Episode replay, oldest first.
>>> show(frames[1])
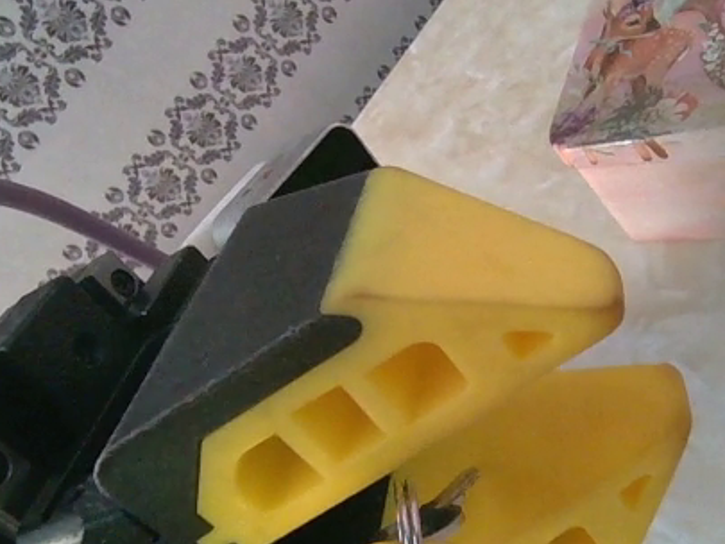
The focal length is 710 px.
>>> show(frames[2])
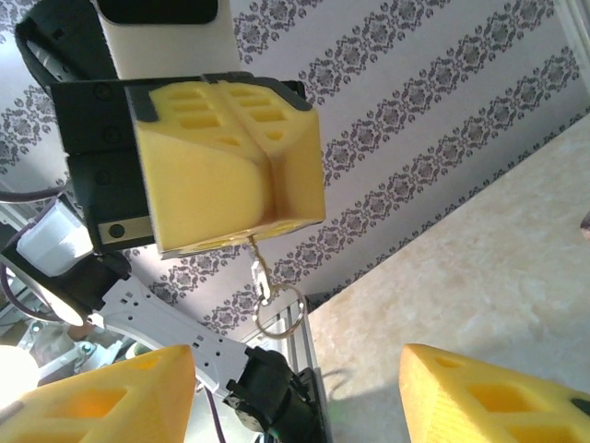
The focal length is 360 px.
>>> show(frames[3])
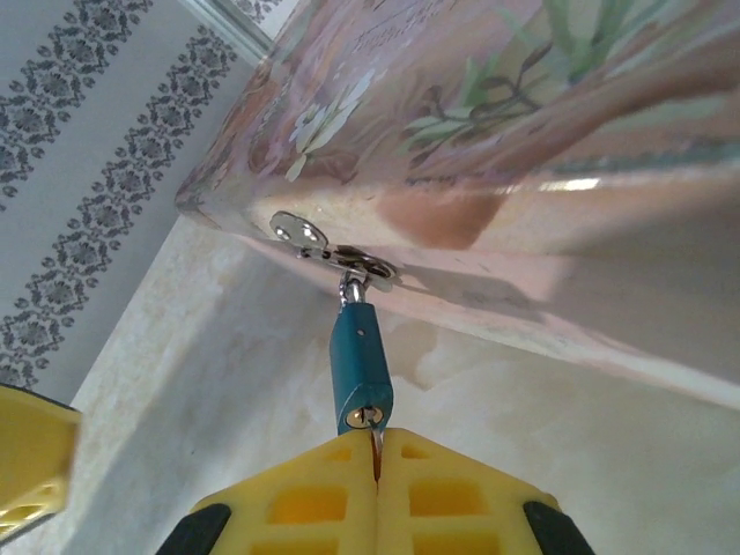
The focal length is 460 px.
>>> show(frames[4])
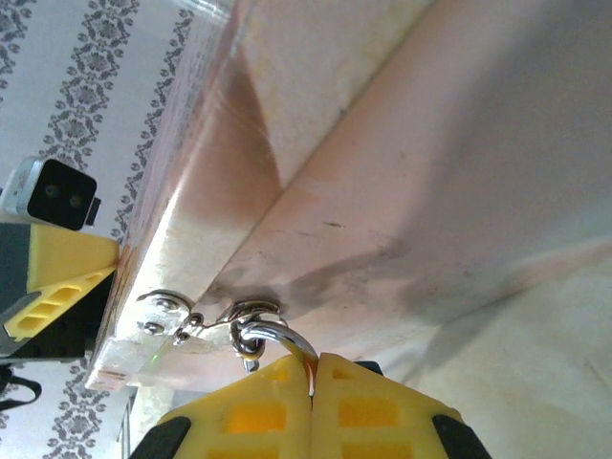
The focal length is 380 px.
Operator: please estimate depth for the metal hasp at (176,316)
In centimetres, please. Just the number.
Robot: 9.6
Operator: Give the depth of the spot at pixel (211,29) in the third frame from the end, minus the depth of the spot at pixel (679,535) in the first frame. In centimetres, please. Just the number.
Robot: -13.6
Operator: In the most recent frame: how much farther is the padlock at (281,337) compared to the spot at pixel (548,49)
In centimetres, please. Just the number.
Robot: 4.8
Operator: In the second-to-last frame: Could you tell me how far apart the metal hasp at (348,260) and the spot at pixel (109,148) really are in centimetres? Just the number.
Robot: 65.5
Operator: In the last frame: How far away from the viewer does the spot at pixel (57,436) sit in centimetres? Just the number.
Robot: 61.5
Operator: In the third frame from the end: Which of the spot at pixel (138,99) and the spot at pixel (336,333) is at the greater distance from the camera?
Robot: spot at pixel (336,333)
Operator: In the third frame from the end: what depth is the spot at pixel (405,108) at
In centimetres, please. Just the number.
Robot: 69.0
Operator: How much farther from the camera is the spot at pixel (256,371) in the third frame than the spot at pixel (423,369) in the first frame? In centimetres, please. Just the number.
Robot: 15.9
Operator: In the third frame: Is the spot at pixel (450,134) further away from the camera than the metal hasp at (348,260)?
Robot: no
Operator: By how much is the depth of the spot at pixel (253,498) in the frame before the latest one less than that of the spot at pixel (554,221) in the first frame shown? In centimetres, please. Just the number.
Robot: 34.2
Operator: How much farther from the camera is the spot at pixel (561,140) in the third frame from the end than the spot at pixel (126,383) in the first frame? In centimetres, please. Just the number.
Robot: 51.5
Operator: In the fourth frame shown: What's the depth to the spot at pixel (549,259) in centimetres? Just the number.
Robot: 8.0
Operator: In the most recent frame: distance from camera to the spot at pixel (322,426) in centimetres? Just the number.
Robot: 6.1
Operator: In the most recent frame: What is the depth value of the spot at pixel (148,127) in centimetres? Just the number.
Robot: 66.8
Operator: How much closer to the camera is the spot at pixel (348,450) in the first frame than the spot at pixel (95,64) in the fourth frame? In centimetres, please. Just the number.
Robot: 53.6
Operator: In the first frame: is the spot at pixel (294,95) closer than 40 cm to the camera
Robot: no
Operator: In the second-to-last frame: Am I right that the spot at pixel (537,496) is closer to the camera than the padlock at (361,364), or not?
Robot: yes
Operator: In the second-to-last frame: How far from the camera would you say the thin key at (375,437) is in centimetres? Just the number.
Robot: 8.6
